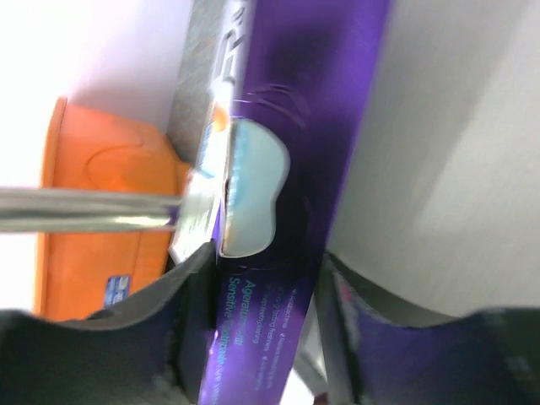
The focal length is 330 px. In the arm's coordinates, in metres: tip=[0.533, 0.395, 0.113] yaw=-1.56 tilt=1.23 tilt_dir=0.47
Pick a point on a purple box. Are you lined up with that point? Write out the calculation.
Purple box: pixel (308, 59)
Where the gripper would land if lowered vertically: (311, 249)
Gap right in the picture ≈ 0.058 m
Gap up in the picture ≈ 0.053 m
Picture right, in the arm's axes = (cos(yaw), sin(yaw)) = (cos(-1.56), sin(-1.56)) = (0.011, -1.000)
Picture up, in the arm's axes = (-sin(yaw), cos(yaw)) = (1.000, 0.011)
Move = gap right × picture right + gap up × picture up = 0.058 × (0.011, -1.000) + 0.053 × (1.000, 0.011) = (0.054, -0.057) m
Goal = tip + move = (0.533, 0.395) + (0.054, -0.057) = (0.587, 0.338) m
Length of the move = √(0.054² + (-0.057)²) = 0.079 m
Lined up (within 0.02 m)? 0.079 ≥ 0.02, so no
